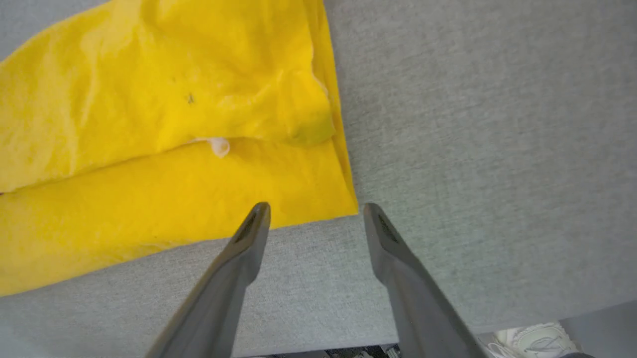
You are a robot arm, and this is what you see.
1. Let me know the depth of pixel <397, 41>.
10.5 centimetres.
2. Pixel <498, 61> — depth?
9.9 centimetres.
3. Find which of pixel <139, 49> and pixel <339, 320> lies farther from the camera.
Pixel <339, 320>.
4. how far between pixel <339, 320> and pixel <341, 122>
10.2 centimetres.
